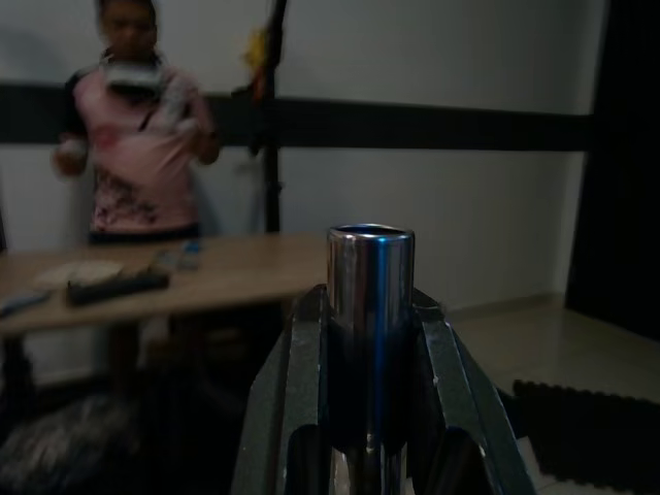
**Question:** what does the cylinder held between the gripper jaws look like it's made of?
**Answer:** It looks like shiny, polished metal, possibly chrome-plated.

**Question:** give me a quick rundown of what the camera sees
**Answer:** A dim room with a shiny hollow cylinder upright between dark gripper jaws in the foreground. Behind it, blurry, someone in a pink top stands at a light wood table with a few items on it. The wall is pale with a dark horizontal band, and there's a dark mat with a jagged edge on the floor at right.

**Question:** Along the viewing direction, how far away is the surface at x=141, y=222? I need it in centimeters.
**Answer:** 112.6 centimetres

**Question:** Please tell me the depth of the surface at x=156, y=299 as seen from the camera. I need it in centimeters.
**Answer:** 75.4 centimetres

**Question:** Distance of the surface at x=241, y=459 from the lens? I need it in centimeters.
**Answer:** 6.0 centimetres

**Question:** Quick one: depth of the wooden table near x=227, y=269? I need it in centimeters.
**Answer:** 92.0 centimetres

